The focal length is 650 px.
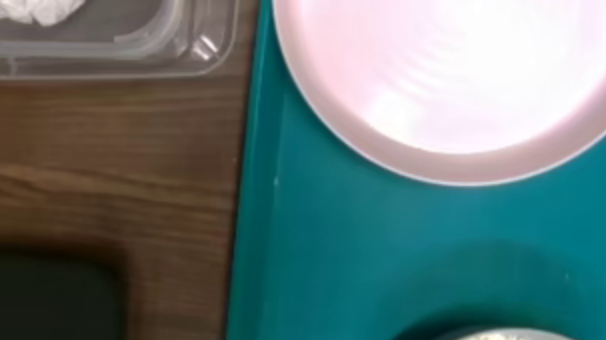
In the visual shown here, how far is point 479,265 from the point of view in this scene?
342mm

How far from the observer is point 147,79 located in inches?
13.17

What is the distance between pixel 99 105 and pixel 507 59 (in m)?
0.208

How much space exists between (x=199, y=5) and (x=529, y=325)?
23.6 cm

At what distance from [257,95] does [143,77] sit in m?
0.060

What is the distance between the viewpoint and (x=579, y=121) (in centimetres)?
33.3

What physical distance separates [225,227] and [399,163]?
9.5 centimetres

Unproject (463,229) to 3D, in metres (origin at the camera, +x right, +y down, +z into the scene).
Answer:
(0.081, 0.031, 0.341)

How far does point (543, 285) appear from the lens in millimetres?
343

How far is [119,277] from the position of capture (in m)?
0.339

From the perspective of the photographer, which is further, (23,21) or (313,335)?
(313,335)

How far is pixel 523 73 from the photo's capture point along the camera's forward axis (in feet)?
1.103

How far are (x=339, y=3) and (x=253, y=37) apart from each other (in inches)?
1.80

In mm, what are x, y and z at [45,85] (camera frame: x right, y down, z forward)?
(-136, -45, 334)

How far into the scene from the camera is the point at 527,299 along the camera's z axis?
1.126 feet

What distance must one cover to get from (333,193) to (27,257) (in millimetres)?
167

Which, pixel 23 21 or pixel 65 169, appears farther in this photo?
pixel 65 169

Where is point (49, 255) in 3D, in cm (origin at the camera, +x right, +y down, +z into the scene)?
(-13.7, 4.6, 33.7)

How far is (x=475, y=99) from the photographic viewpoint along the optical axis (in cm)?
33.6

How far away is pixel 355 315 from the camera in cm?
34.1

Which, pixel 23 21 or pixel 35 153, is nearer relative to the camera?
pixel 23 21
